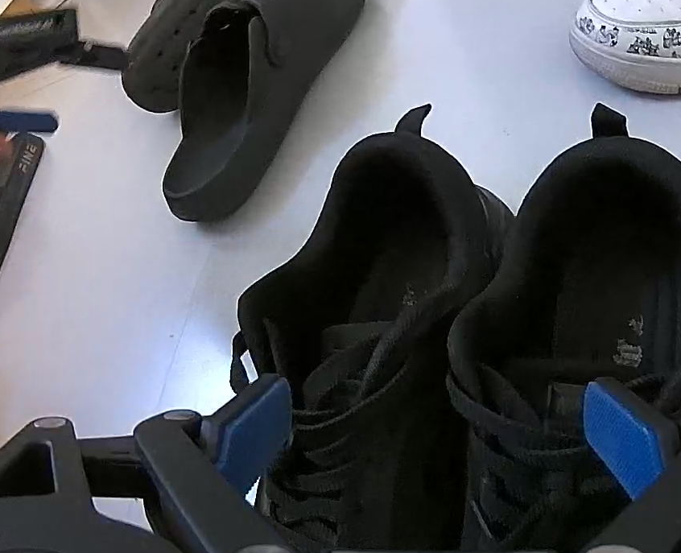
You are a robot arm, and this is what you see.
[request] Tell me how far into the scene the point at [538, 523] sits, measured from the camera.
(1) 5 inches
(2) 7 inches
[reply] (2)
[request] Report the depth value at the point at [430, 189].
(1) 18 inches
(2) 10 inches
[reply] (2)
[request] Guess how far the point at [19, 291] is from the lens.
(1) 46 inches
(2) 23 inches
[reply] (2)
[request] Note to self: check how much farther the point at [454, 142] is from the camera than the point at [271, 324].
(1) 1 inch
(2) 3 inches
(3) 12 inches
(4) 6 inches
[reply] (4)
[request] Estimate depth: the point at [490, 181].
(1) 4 inches
(2) 7 inches
(3) 2 inches
(4) 14 inches
[reply] (4)
[request] What distance separates the point at [171, 200] from the camera?
(1) 11 inches
(2) 18 inches
[reply] (2)
